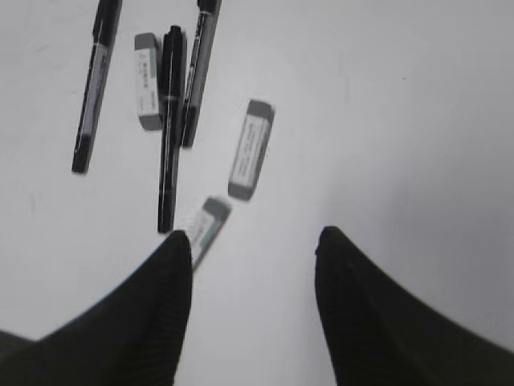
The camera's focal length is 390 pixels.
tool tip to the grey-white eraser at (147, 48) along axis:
0.175 m
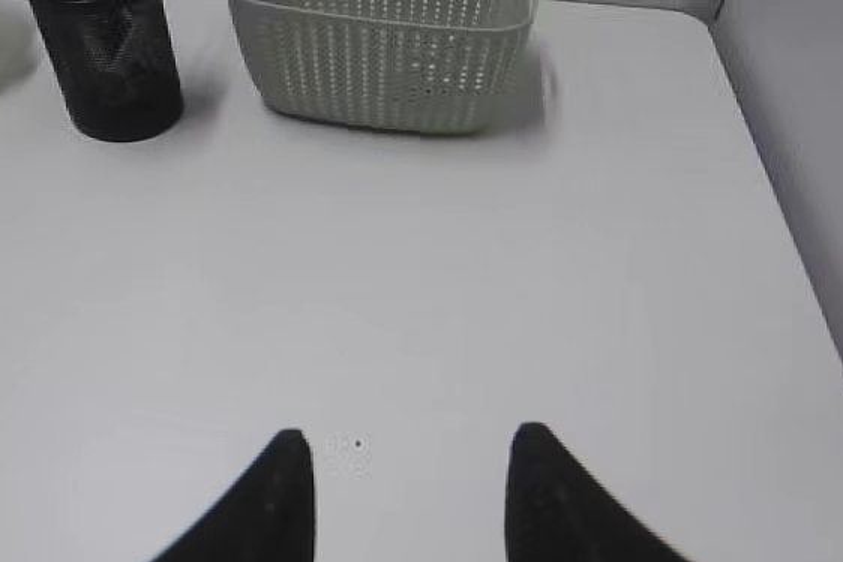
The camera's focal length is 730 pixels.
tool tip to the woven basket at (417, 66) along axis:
0.387 m
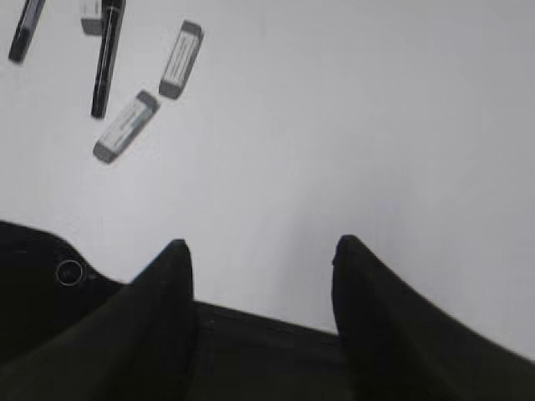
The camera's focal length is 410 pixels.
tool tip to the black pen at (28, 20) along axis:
0.234 m
